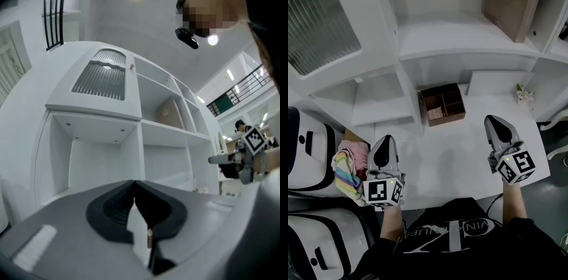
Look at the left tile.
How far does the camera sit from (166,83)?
0.713 metres

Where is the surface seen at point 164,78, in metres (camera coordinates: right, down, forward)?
(0.255, -0.613, 0.707)

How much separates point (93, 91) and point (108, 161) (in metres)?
0.335

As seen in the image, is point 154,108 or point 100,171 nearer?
point 100,171

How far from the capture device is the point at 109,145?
435 millimetres

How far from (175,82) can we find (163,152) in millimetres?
636

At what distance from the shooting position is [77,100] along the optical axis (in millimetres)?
184

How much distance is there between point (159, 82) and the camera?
74.9cm

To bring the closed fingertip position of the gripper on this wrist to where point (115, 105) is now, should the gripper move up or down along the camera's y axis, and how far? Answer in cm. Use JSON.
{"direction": "up", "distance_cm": 16.2}

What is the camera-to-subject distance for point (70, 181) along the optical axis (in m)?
0.294

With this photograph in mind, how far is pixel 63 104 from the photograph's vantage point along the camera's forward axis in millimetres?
160

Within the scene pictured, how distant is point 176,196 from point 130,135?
0.267 metres

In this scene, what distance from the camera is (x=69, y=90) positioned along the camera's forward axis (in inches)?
7.10

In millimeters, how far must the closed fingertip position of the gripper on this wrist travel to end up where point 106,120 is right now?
189

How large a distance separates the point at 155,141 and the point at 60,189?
524 mm

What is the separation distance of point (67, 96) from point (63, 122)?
8.6cm

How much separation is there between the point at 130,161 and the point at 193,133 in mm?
406

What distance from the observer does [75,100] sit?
18.0 cm

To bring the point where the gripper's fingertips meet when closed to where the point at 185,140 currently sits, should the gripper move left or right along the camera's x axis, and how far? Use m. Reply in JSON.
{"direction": "right", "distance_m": 0.311}

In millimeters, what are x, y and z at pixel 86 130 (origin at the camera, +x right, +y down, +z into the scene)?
(-199, -34, 268)

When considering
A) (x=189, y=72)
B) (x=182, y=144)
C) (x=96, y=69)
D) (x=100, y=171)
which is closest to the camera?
(x=96, y=69)

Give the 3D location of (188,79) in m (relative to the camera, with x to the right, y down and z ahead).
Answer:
(2.891, -3.489, 3.871)

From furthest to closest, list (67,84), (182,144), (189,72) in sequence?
(189,72) > (182,144) > (67,84)

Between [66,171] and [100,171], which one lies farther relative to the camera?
[100,171]

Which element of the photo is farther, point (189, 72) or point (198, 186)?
point (189, 72)

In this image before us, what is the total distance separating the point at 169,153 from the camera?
2.187ft

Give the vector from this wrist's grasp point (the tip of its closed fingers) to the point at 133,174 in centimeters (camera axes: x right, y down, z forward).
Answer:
(-1.7, 6.5, 16.2)
